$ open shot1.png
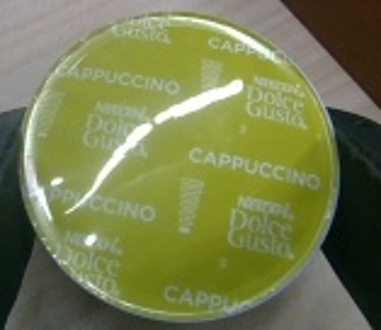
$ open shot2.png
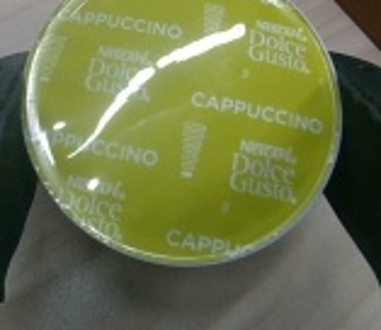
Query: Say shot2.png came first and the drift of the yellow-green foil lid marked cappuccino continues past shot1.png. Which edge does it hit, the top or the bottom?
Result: the bottom
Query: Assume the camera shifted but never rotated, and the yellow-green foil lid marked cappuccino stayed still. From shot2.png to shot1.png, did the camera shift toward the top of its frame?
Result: yes
